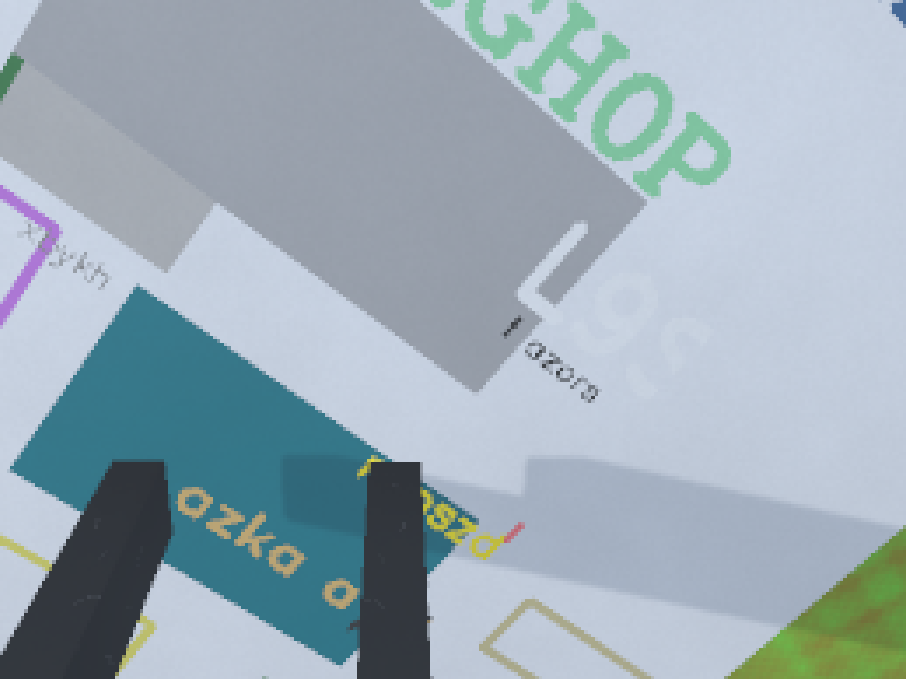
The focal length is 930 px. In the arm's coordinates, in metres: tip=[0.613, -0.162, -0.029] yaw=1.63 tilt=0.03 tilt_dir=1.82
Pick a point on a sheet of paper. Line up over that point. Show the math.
Sheet of paper: pixel (288, 246)
Where the gripper would land: (277, 455)
Offset right in the image ≈ 0.004 m
Offset up in the image ≈ 0.032 m
Image right, in the arm's axes = (cos(yaw), sin(yaw)) = (cos(1.63), sin(1.63)) = (-0.059, 0.998)
Image up, in the arm's axes = (-sin(yaw), cos(yaw)) = (-0.998, -0.059)
Move = offset right × image right + offset up × image up = 0.004 × (-0.059, 0.998) + 0.032 × (-0.998, -0.059) = (-0.032, 0.002) m
Target = tip + move = (0.613, -0.162) + (-0.032, 0.002) = (0.581, -0.160) m
Distance to move = √((-0.032)² + 0.002²) = 0.032 m
Lined up before the move (within 0.02 m)? 0.032 ≥ 0.02, so no
